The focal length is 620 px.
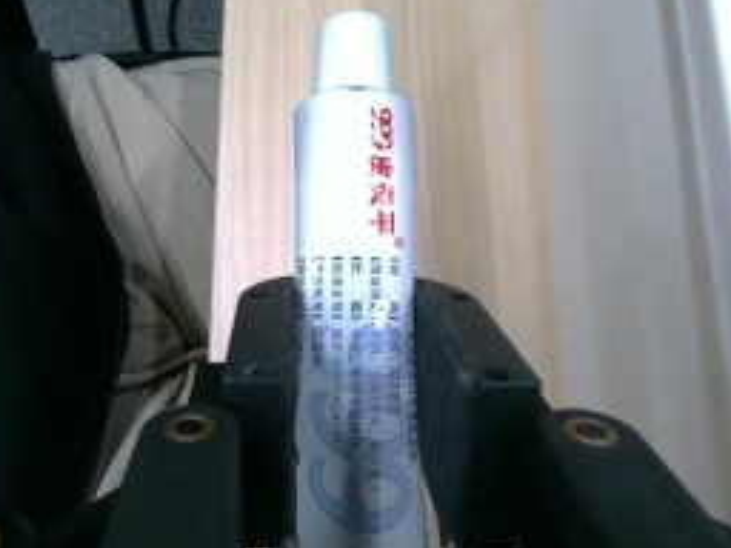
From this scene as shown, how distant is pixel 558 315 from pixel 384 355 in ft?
0.55

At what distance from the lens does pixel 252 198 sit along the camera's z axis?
0.24 metres

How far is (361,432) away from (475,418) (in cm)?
1.9

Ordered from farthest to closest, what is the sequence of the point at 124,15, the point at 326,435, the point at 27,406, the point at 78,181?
the point at 124,15 → the point at 78,181 → the point at 27,406 → the point at 326,435

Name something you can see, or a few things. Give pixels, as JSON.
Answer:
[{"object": "silver tube", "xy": [349, 226]}]

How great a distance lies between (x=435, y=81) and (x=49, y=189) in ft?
0.58

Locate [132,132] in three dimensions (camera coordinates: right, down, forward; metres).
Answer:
(-0.127, -0.077, 0.327)

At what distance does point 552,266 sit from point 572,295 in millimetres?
19

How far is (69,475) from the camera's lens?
267 millimetres

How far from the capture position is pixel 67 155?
0.30 metres

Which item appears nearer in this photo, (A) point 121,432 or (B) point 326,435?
(B) point 326,435

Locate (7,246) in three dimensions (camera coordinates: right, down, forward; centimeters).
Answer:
(-14.5, -1.1, 23.5)

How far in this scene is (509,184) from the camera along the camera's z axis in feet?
0.83

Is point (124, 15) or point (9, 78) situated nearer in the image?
point (9, 78)

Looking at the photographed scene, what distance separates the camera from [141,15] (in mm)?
507

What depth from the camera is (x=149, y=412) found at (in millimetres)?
307

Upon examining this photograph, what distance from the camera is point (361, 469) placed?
0.08m

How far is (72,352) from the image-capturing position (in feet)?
0.88
